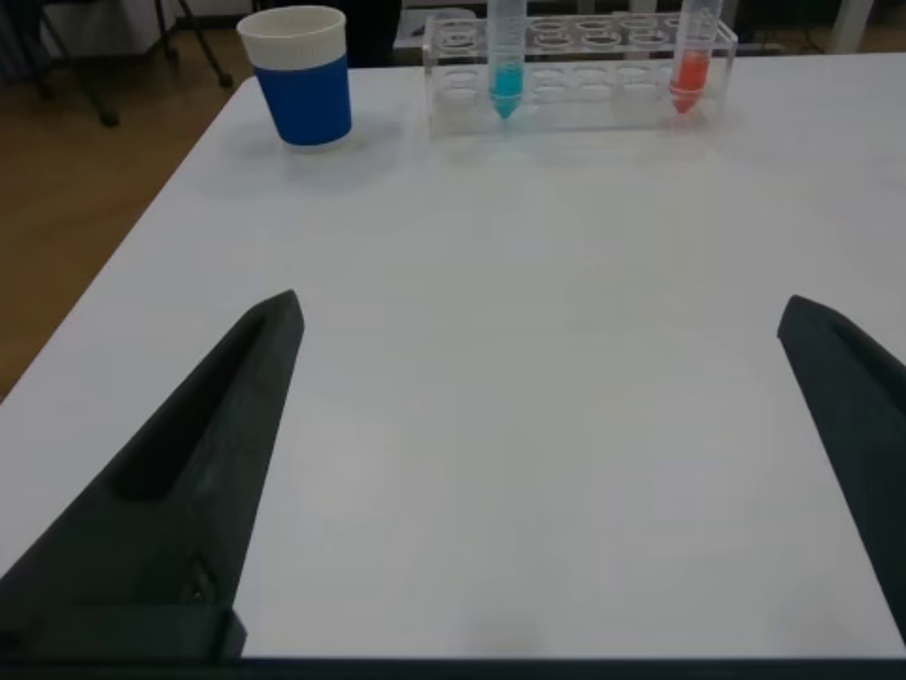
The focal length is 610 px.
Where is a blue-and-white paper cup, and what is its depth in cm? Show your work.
Location: (304, 104)
Edge pixels: (258, 80), (345, 74)
Span in pixels = √((345 - 258)² + (80 - 74)²) = 87 px
Actual span ≈ 6.2 cm
Depth = focal length × actual span / span in pixels = 610 × 6.2 / 87 = 43.5 cm
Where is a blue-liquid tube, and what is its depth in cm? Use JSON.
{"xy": [510, 50], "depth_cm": 46.2}
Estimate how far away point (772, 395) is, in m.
0.294
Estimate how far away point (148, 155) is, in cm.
207.1
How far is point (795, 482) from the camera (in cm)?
25.9
